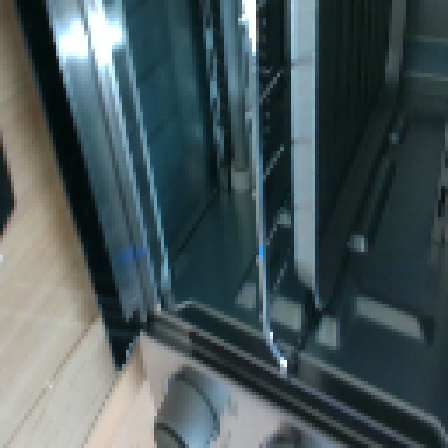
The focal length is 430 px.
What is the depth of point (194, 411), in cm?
23.7
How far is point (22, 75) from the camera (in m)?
0.181
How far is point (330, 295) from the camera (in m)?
0.235
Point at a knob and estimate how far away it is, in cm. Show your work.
Position in the image: (190, 407)
Edge pixels: (162, 409), (222, 409)
Size in the image = 222 - 162 = 60 px
Real size: about 3.3 cm
Distance = focal length * real size / size in the image = 430 * 3.3 / 60 = 23.6 cm
